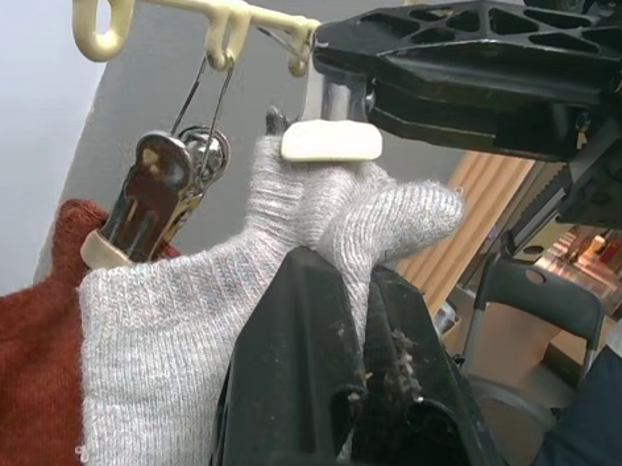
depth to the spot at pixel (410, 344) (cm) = 7
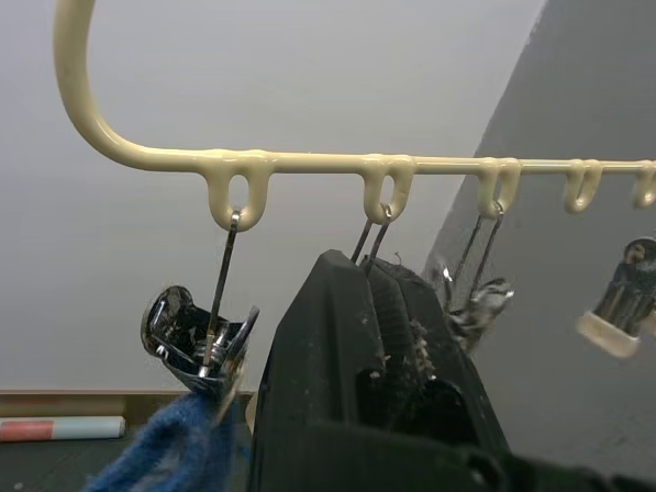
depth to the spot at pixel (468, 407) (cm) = 6
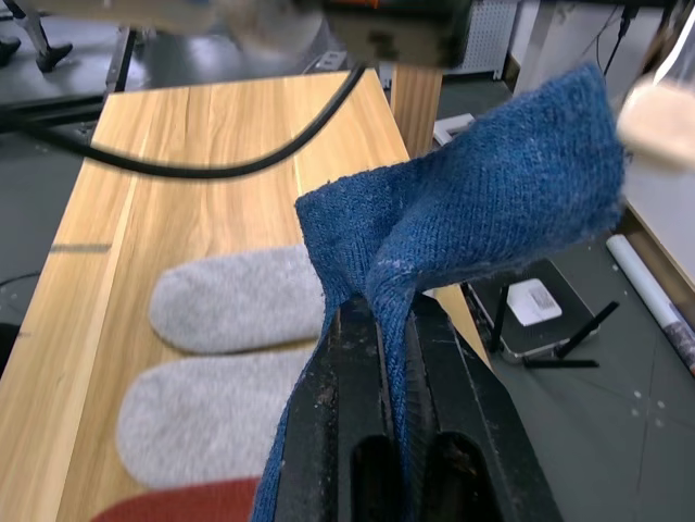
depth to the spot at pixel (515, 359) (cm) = 92
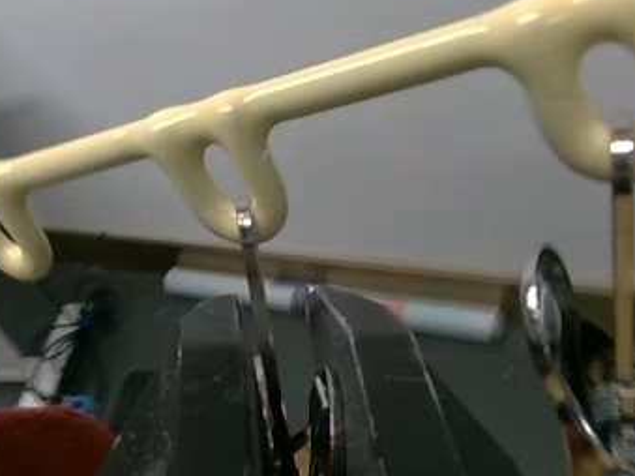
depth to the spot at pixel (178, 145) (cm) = 11
